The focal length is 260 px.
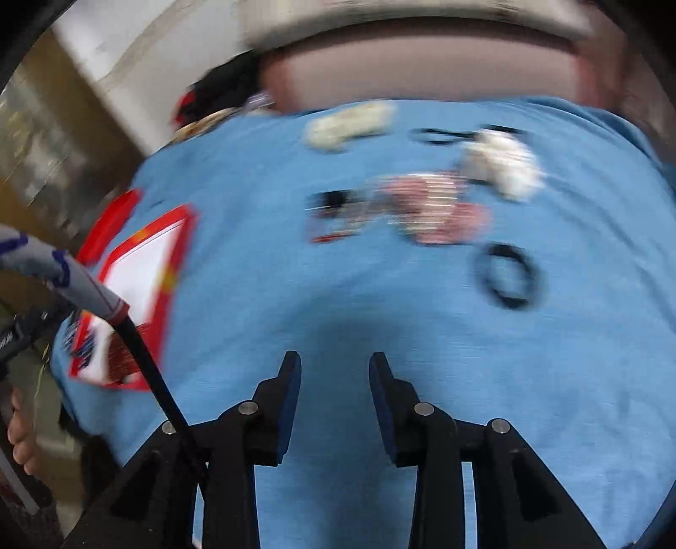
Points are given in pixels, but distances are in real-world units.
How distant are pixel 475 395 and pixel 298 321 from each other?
14.3 centimetres

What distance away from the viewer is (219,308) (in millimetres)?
240

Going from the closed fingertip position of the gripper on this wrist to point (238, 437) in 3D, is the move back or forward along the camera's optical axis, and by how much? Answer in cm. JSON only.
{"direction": "back", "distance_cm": 7.1}

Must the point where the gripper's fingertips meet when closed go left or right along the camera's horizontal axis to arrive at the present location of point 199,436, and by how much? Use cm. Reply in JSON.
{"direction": "left", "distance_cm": 3.9}

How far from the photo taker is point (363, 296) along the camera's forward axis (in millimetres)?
201

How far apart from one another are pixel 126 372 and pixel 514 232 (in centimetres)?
41.6

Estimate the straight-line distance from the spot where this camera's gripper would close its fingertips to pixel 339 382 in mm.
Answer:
51

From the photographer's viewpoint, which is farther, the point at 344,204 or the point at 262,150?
the point at 262,150

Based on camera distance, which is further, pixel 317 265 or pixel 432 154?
pixel 432 154

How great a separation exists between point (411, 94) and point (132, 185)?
82.5cm

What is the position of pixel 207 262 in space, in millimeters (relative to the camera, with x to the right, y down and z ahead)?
(-148, -34, 281)

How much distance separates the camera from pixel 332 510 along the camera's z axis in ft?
0.408

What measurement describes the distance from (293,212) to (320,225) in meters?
0.043

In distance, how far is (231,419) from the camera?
0.064m

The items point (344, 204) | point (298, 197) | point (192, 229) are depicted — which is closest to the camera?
point (344, 204)

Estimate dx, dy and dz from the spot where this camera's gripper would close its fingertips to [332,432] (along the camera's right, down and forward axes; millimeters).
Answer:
(-2, 57, 26)

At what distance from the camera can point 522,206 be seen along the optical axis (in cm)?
19.2

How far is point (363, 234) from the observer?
0.754 feet

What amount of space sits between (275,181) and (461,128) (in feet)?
0.886

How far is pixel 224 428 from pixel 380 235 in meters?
0.198

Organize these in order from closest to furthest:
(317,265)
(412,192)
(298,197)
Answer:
(412,192) → (317,265) → (298,197)

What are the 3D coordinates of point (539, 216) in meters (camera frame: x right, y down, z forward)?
(0.196, -0.071, 0.181)

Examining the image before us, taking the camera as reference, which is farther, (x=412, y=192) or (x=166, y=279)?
(x=166, y=279)

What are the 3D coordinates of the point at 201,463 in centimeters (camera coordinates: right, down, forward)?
(-3.4, 4.5, 5.0)

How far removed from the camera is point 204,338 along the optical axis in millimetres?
227

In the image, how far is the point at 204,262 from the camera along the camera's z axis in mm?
283

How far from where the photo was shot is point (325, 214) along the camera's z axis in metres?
0.259
